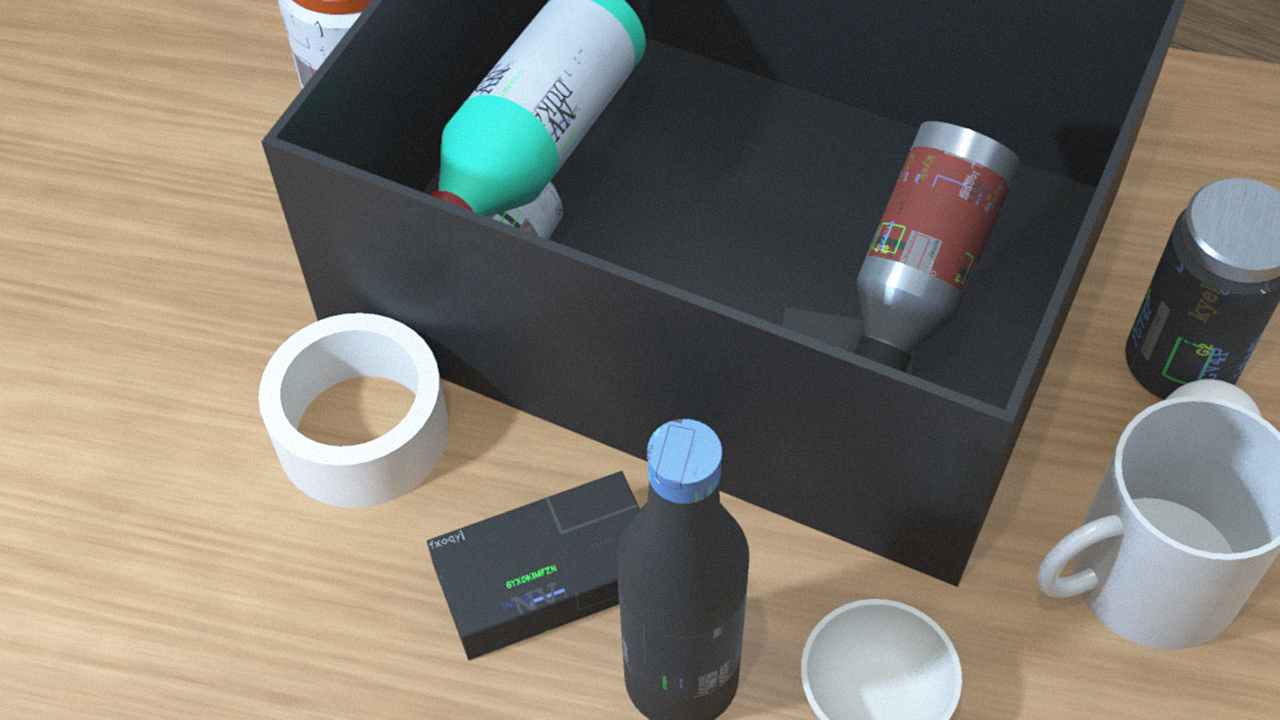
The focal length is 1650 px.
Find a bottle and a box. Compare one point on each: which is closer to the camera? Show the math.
Bottle: at (682, 582), depth: about 71.4 cm
Box: at (534, 565), depth: about 86.0 cm
Compare the depths: 71.4 < 86.0
Answer: bottle
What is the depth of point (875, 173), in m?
1.038
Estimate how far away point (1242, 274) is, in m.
0.837
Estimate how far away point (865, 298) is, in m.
0.898
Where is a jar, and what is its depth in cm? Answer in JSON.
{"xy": [1210, 289], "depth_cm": 85.1}
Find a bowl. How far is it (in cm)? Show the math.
Position in the image: (880, 665)
Opposite edges: (802, 659), (958, 659)
Apparent span = 958 - 802 = 156 px
True span: about 7.9 cm
Distance = focal length * true span / apparent span = 1650 * 7.9 / 156 = 83.6 cm
